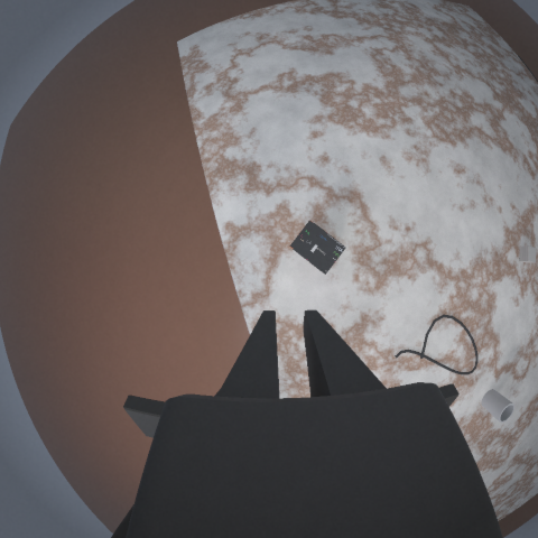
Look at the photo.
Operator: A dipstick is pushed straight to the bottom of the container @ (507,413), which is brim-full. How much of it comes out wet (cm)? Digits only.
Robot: 6.8
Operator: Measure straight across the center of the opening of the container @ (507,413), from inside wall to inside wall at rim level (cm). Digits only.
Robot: 3.6
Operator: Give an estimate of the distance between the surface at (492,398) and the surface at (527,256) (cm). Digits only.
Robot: 28.1
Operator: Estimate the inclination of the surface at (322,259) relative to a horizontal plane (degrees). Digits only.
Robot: 0
